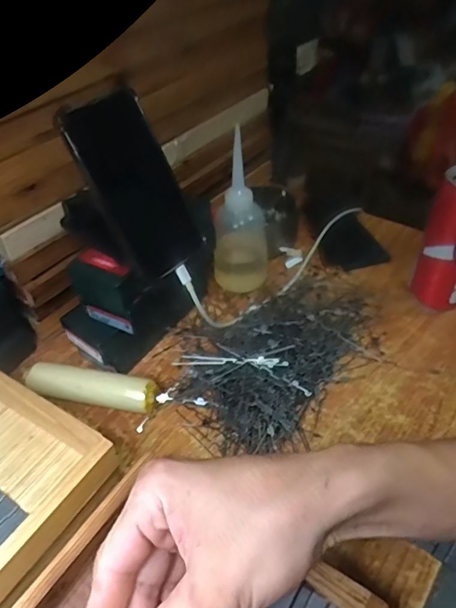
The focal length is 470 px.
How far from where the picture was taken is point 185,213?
0.416 m

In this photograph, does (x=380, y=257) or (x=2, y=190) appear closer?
(x=2, y=190)

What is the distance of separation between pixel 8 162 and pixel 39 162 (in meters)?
0.027

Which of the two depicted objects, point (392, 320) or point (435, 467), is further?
point (392, 320)

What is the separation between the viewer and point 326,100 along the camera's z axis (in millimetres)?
1765

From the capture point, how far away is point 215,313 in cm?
53.8

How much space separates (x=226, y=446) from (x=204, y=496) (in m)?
0.196

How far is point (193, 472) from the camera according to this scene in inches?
8.99

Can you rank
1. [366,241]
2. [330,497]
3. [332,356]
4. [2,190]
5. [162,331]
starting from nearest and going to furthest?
[330,497]
[2,190]
[332,356]
[162,331]
[366,241]

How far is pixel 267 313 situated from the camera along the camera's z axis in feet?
1.723

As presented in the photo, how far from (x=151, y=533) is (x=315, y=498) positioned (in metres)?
0.081

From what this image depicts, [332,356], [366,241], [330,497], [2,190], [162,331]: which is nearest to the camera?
[330,497]

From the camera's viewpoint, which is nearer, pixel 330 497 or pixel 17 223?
pixel 330 497

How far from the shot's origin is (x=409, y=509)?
0.742ft

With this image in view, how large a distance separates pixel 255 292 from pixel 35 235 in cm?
24.8

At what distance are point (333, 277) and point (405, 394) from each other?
179mm

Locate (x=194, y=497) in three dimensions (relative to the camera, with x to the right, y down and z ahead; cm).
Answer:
(-1.5, 9.0, 21.9)

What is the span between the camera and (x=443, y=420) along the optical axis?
42.2 centimetres

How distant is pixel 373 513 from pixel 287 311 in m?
0.313

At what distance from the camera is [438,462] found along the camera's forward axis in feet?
0.768

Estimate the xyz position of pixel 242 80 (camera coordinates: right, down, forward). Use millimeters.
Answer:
(19, -295, 624)

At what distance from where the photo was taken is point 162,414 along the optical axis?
44.0 cm

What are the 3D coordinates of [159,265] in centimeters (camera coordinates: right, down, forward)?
(-5.8, -3.3, 40.1)
